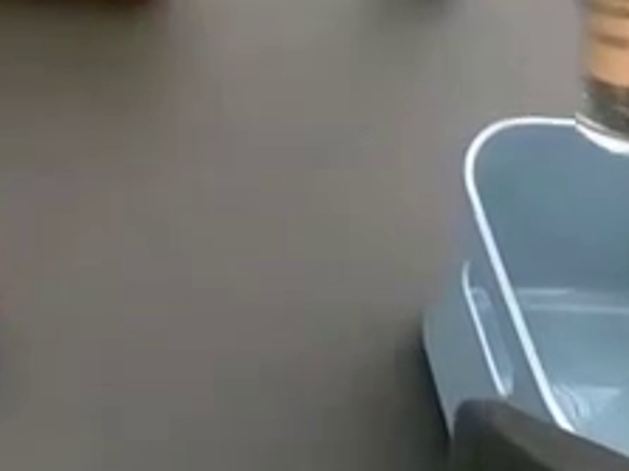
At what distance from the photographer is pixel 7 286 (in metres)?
0.321

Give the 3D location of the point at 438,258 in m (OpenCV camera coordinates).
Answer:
(0.048, 0.010, 0.387)

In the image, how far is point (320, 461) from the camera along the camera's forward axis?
30.9 cm

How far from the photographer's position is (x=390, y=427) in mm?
326

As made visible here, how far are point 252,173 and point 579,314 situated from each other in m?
0.141

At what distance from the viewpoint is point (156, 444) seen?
296mm

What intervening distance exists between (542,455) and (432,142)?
1.148ft

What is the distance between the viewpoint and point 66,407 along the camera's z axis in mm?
295

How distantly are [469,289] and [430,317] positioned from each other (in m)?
0.046

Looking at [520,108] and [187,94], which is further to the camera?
[520,108]

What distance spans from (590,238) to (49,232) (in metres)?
0.204

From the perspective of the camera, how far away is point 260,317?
1.125ft

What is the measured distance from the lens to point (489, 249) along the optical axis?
10.98 inches

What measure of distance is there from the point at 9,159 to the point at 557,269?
0.724ft

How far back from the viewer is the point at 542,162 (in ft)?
1.097

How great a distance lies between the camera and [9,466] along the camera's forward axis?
0.275m

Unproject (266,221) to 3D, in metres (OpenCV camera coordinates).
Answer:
(-0.021, -0.006, 0.377)

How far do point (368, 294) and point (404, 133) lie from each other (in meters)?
0.102

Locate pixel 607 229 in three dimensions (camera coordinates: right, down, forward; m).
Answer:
(0.105, -0.001, 0.366)
